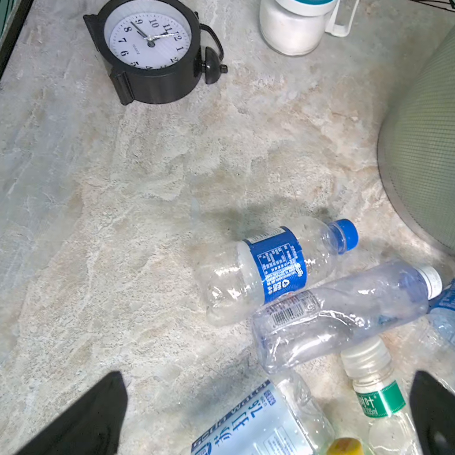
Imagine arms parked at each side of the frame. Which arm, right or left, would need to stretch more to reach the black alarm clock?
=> right
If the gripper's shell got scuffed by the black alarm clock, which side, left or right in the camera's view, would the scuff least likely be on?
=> right
